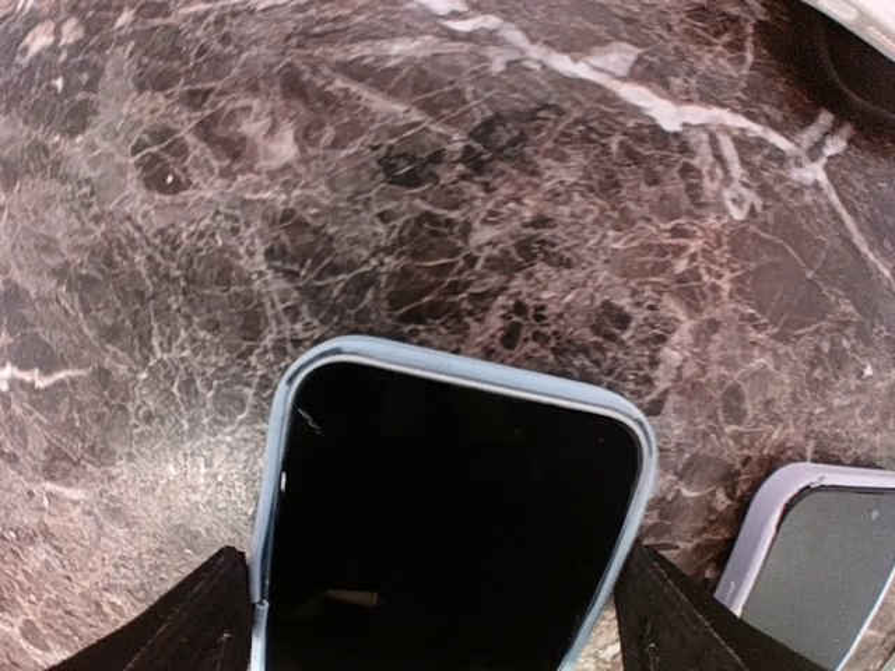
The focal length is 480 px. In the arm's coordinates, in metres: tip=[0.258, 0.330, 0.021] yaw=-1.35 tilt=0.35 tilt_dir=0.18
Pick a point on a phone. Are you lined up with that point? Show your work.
Phone: pixel (452, 506)
Going straight down, the gripper lands at: (436, 580)
Offset right in the image ≈ 0.003 m
Offset up in the image ≈ 0.018 m
Image right, in the arm's axes = (cos(yaw), sin(yaw)) = (cos(-1.35), sin(-1.35)) = (0.219, -0.976)
Image up, in the arm's axes = (-sin(yaw), cos(yaw)) = (0.976, 0.219)
Move = offset right × image right + offset up × image up = 0.003 × (0.219, -0.976) + 0.018 × (0.976, 0.219) = (0.018, 0.001) m
Target = tip + move = (0.258, 0.330) + (0.018, 0.001) = (0.276, 0.331) m
Length of the move = √(0.018² + 0.001²) = 0.018 m
Lined up (within 0.02 m)? 0.018 < 0.02, so yes
